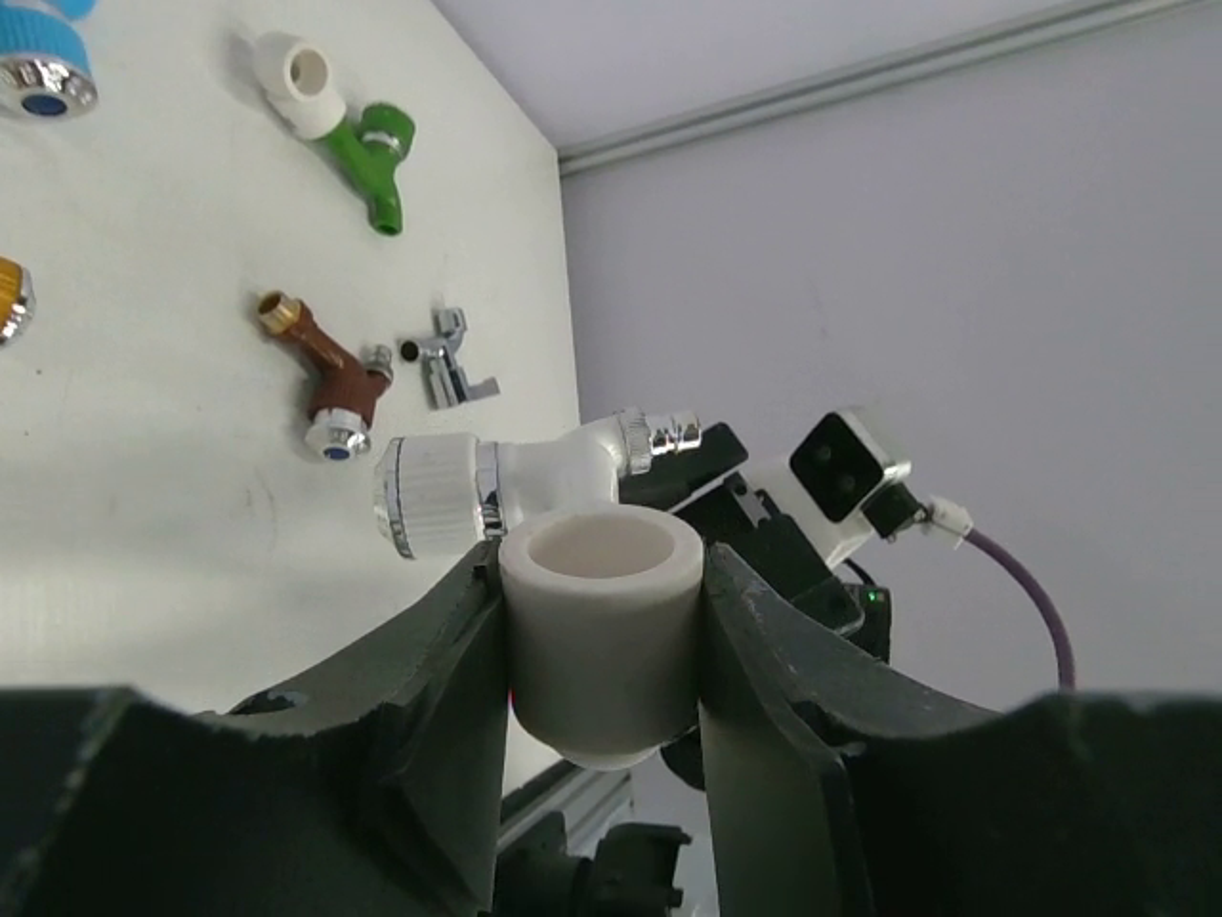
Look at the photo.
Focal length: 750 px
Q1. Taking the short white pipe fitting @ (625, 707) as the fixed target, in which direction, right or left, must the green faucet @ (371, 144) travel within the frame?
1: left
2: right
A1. 2

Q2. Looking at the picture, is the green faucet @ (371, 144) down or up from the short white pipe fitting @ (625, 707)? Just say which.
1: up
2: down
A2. 1

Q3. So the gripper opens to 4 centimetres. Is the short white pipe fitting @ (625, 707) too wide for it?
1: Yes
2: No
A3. 2

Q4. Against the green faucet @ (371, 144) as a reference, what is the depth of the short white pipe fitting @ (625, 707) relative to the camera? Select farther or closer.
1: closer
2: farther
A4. 1

